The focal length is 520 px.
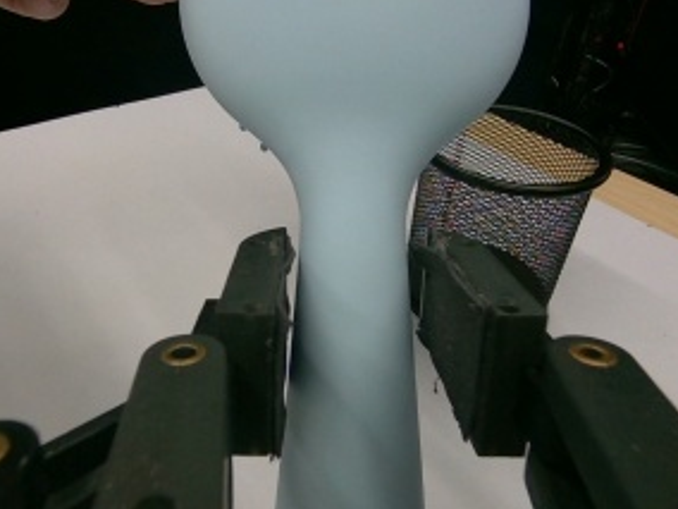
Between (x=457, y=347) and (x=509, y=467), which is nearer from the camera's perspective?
(x=457, y=347)

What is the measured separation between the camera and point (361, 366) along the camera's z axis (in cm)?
9.0

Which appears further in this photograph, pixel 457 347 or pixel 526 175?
pixel 526 175

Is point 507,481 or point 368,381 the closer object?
point 368,381

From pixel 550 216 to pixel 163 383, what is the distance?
202mm

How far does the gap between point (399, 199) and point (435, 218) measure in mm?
163

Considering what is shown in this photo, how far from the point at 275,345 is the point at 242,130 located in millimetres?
418

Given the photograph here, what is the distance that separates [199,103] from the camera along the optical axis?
507mm

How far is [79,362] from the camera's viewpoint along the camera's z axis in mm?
255

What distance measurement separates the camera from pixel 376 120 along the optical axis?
0.09m

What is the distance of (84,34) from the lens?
635 mm

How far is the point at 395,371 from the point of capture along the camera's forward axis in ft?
0.30

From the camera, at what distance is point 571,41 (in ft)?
5.61

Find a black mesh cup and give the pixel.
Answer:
(509, 209)

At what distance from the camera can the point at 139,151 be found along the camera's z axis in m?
0.42

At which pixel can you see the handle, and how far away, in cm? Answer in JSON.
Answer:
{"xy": [349, 268], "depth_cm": 9.2}

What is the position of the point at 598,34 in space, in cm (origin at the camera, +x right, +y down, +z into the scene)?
(86.4, -73.6, 175.2)

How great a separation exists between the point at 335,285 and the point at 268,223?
26.9 centimetres

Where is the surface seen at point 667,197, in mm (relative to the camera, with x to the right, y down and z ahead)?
(272, -48, 442)
